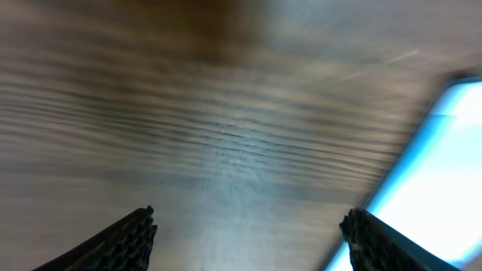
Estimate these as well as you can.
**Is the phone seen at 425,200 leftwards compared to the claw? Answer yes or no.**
no

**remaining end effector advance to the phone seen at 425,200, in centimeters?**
about 2.5 cm

